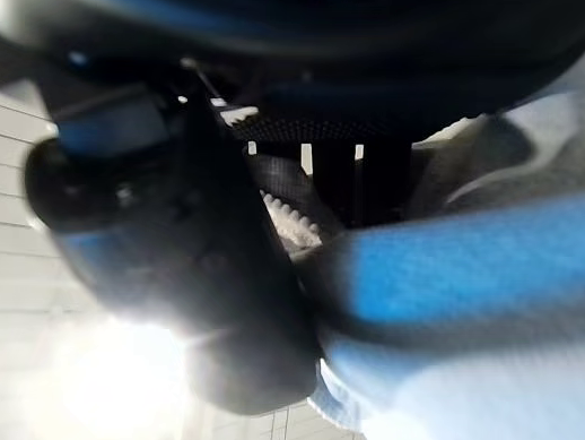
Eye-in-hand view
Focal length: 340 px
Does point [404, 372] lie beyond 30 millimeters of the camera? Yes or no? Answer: yes
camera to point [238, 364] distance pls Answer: about 71 millimeters
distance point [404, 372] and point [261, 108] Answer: about 59 millimeters
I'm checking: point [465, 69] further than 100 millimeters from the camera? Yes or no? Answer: no
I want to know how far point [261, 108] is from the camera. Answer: about 69 millimeters
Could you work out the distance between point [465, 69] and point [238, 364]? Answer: about 72 millimeters
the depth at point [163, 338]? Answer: about 67 millimeters
